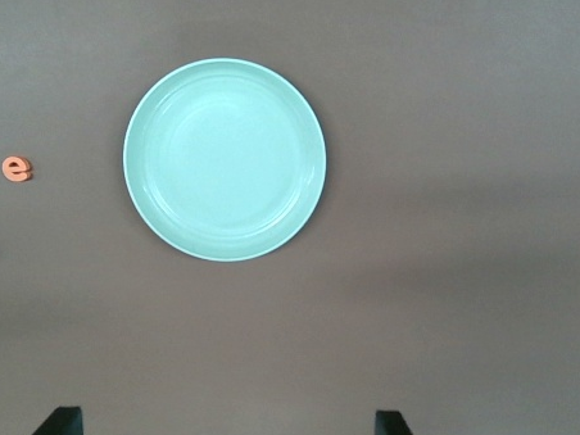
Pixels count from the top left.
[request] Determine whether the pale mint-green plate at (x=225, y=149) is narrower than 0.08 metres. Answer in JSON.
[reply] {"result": false}
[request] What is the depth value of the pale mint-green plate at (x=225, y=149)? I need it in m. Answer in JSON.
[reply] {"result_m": 0.503}
